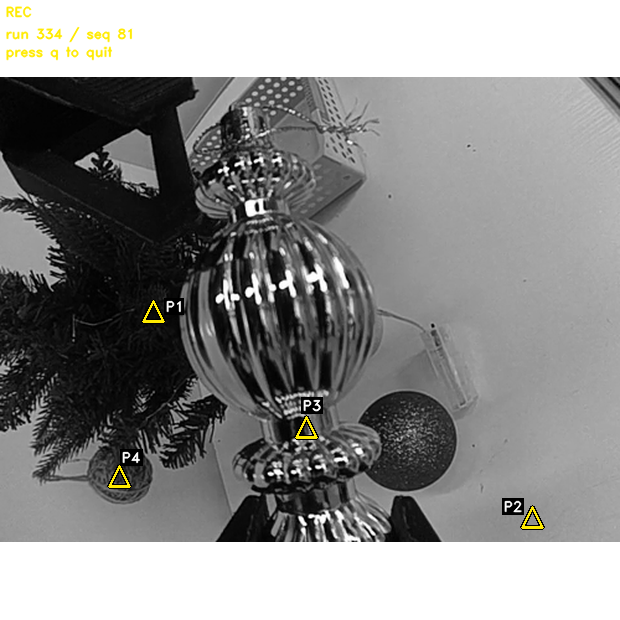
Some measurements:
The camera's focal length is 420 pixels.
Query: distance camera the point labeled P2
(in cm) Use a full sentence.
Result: The point labeled P2 appears at a camera distance of 30.8 centimeters.
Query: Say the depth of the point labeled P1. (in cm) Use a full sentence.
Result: Along the camera's viewing axis, the point labeled P1 is 21.1 centimeters out.
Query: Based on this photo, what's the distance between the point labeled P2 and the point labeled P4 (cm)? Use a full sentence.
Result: In the real scene, the point labeled P2 and the point labeled P4 are separated by 34.5 centimeters, point to point.
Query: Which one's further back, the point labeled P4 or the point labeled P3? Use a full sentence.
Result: Comparing the point labeled P3 and the point labeled P4, the more distant object is the point labeled P4.
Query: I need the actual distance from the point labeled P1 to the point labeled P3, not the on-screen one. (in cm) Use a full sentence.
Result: From the point labeled P1 to the point labeled P3 it is 16.2 centimeters.
